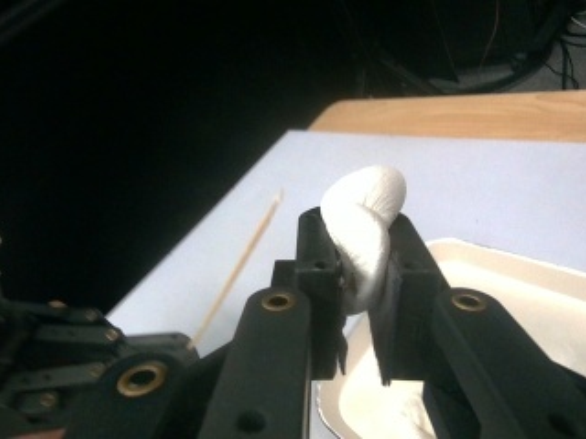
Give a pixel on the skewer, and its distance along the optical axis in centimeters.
(238, 266), 42.9 cm

